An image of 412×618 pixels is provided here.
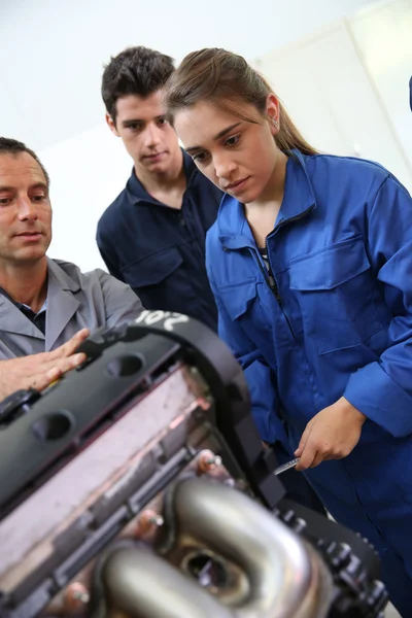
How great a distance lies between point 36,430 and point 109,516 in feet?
0.37

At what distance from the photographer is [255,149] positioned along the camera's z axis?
1045 mm

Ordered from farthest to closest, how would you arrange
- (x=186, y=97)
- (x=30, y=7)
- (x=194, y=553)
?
(x=30, y=7), (x=186, y=97), (x=194, y=553)

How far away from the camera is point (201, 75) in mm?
1044

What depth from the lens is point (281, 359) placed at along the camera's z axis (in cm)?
113

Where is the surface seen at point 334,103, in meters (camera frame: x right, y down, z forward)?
(0.72, -1.16, 3.19)

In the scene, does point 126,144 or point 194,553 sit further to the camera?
point 126,144

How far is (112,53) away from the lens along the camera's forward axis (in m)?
3.13

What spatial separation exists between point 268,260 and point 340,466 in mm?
445

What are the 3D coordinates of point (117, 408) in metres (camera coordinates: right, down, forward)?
(-0.09, 0.10, 0.58)

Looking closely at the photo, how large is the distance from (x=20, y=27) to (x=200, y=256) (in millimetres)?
2113

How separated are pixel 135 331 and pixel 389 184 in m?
0.60

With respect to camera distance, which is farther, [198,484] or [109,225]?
[109,225]

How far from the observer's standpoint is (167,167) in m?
1.74

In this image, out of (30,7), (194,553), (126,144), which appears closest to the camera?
(194,553)

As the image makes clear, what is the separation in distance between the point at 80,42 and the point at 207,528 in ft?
10.3

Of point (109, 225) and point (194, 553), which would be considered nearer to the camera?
point (194, 553)

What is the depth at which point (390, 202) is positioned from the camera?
101 centimetres

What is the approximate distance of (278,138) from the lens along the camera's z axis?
1163mm

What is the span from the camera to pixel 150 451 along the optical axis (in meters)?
0.59

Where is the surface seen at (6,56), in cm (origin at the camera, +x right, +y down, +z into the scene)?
(-110, -140, 313)

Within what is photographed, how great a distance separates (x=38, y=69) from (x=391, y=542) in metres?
3.00

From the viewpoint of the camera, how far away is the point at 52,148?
3.43 meters
